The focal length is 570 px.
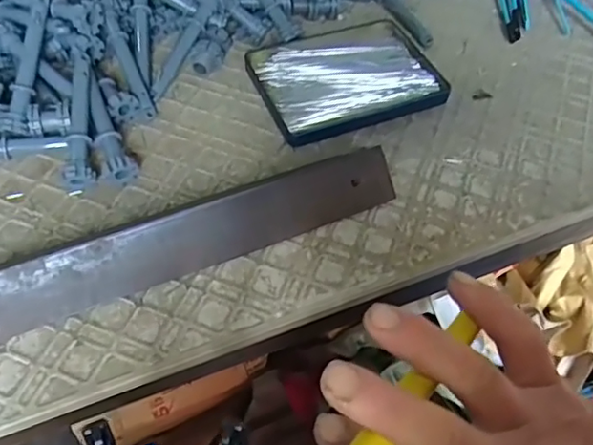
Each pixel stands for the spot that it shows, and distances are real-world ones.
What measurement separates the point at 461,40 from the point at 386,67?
7.8 cm

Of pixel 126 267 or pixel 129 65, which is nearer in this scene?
pixel 126 267

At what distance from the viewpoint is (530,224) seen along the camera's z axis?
36.0cm

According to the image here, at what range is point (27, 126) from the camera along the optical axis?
36.5 centimetres

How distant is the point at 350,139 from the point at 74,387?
0.231m

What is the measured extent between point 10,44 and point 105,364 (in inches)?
9.22

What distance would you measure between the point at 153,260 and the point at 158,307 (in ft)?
0.088

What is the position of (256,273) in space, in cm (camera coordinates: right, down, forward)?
(-2.3, 3.0, 33.1)

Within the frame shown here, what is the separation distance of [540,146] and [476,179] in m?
0.060

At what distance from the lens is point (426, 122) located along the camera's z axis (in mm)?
410

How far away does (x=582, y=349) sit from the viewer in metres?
0.785

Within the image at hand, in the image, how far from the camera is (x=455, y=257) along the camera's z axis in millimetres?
344

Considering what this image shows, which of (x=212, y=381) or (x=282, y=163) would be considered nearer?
(x=282, y=163)

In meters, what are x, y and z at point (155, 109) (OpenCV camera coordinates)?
(-0.099, -0.080, 0.401)

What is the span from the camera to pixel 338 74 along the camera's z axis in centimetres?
43.2

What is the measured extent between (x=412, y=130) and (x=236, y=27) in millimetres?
162

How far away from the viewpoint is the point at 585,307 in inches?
31.83

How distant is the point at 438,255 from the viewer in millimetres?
343

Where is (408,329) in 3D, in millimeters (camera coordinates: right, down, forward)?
(42, 41, 215)

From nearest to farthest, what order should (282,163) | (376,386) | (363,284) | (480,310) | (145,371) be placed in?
(376,386) < (480,310) < (145,371) < (363,284) < (282,163)

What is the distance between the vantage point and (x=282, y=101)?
1.369ft

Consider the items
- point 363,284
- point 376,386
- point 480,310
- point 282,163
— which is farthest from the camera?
point 282,163

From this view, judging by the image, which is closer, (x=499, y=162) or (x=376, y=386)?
(x=376, y=386)
